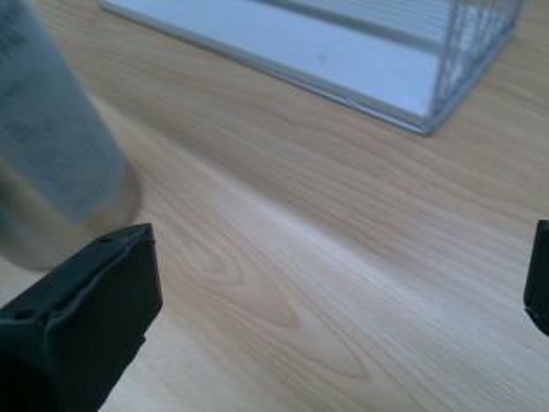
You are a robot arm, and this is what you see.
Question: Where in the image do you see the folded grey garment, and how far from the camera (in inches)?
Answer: Folded grey garment not found

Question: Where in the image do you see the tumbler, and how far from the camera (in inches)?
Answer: x=26, y=146, 6.6 inches

